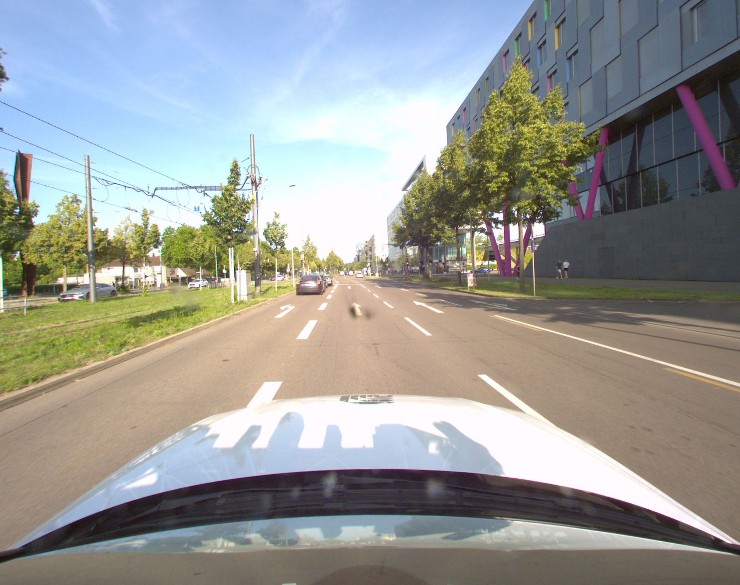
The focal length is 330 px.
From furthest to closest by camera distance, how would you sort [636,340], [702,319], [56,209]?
[56,209], [702,319], [636,340]

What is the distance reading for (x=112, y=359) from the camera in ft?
18.5

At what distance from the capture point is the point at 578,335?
7535 mm

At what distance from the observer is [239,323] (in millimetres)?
10497

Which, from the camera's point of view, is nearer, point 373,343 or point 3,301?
point 373,343

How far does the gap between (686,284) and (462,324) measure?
17335mm

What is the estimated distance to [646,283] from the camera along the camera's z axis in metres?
20.9

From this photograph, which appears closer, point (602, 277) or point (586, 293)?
point (586, 293)

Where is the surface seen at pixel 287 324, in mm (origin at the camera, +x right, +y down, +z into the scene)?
(-2593, 959, 10178)

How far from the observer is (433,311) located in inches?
507

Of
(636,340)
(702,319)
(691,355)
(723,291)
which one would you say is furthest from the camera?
(723,291)

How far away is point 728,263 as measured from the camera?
17877mm

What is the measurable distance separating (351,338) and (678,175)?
86.7 ft

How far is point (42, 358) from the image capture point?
574 centimetres

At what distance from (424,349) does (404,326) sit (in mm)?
2719

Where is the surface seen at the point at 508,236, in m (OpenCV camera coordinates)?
(17.42, -7.07, 41.20)

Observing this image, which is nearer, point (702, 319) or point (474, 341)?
point (474, 341)

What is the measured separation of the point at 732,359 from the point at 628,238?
75.1 ft

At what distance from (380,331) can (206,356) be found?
4.13 m

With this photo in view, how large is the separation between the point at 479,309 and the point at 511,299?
4460 mm

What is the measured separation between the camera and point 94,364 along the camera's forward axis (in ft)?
17.5

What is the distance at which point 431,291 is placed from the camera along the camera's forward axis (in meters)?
26.6

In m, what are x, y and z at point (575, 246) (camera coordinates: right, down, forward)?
(18.20, -4.04, 29.14)
